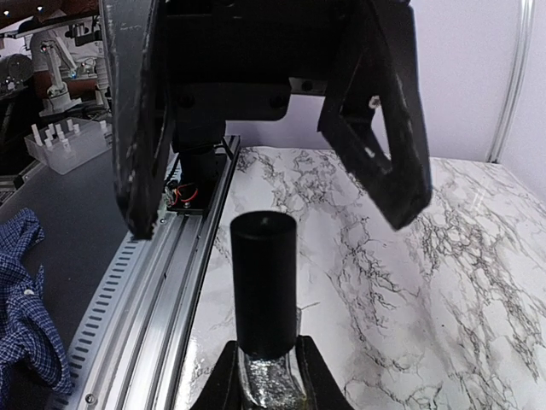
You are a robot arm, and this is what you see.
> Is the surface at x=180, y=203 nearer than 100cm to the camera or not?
Yep
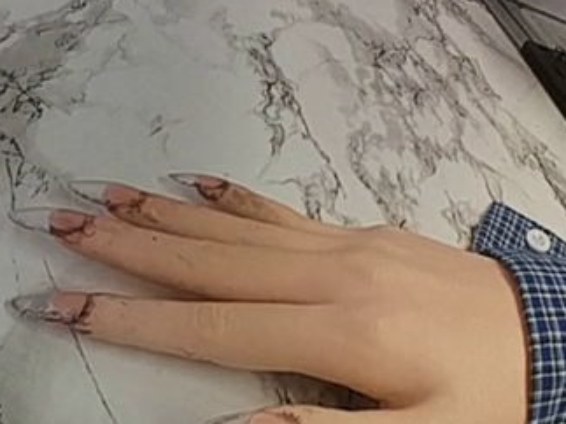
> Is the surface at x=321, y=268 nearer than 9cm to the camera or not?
Nope
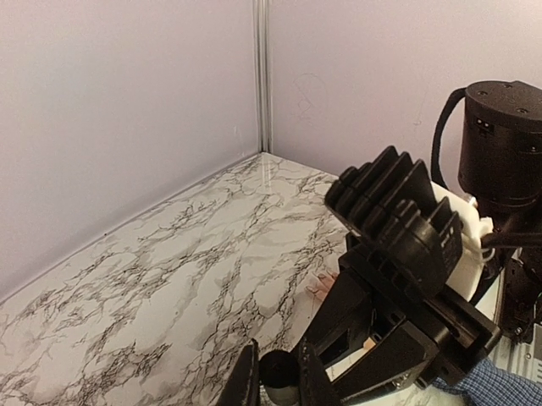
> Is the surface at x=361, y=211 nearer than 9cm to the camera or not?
Yep
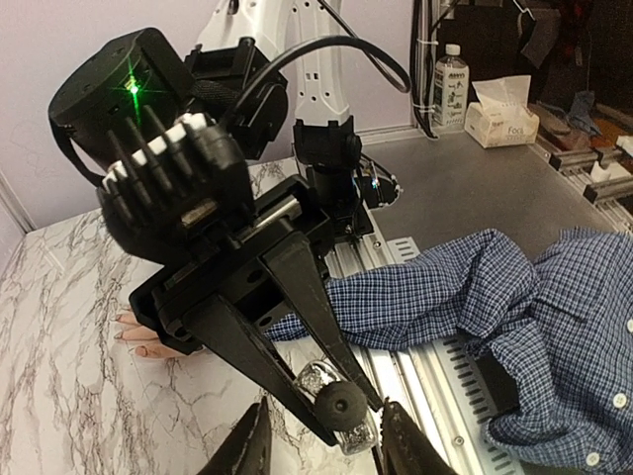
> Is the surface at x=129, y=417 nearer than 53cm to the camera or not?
Yep
